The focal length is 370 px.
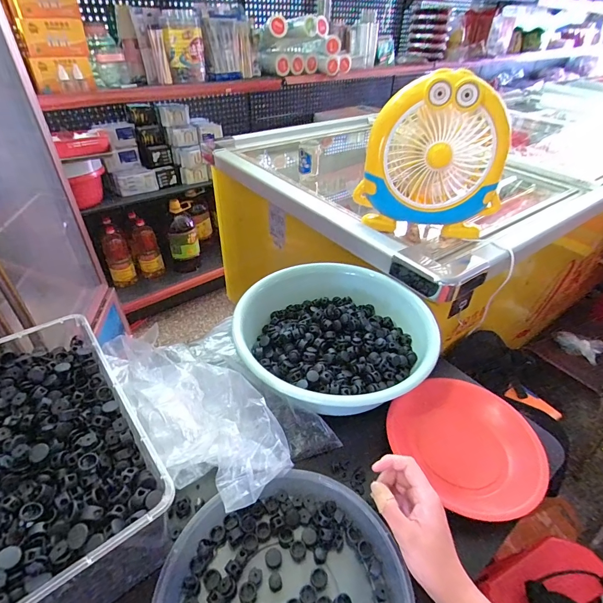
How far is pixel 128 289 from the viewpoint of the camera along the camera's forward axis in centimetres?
187.5

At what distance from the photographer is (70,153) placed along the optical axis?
1.384 m

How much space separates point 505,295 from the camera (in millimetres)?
1315

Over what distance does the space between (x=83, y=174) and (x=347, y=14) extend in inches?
71.31

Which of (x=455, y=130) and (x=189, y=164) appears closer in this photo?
(x=455, y=130)

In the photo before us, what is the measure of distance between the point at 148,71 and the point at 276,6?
2.852ft

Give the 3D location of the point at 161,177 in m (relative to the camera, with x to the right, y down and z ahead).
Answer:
(-0.651, -0.575, 1.704)

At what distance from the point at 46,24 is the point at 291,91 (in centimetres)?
127.5

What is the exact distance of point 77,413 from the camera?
1.280 ft

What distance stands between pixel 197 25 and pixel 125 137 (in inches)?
22.20

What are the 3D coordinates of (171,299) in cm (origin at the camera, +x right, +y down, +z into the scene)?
(-70.9, -1.0, 199.2)

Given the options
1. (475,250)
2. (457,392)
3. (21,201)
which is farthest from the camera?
(21,201)

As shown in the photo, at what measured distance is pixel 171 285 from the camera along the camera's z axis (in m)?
1.966

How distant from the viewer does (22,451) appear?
0.348m

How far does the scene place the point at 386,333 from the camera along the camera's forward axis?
1.902ft

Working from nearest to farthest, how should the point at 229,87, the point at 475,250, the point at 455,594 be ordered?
the point at 455,594 → the point at 475,250 → the point at 229,87

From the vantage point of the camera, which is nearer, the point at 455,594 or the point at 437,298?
the point at 455,594

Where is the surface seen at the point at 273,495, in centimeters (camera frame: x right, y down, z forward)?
(-3.4, 22.9, 43.3)

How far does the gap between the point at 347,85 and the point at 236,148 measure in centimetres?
159.0

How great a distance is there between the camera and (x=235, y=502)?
1.207 feet

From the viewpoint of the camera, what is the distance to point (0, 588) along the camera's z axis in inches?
10.51

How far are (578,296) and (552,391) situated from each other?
0.631 metres
